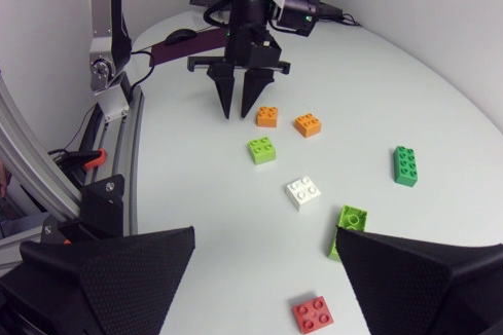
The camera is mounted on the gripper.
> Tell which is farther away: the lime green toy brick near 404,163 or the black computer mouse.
The black computer mouse.
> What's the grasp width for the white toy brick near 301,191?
3.4 cm.
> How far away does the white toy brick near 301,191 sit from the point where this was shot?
28.1 cm.
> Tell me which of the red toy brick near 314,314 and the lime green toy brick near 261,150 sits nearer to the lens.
The red toy brick.
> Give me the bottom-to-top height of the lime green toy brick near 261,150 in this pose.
2.3 cm.
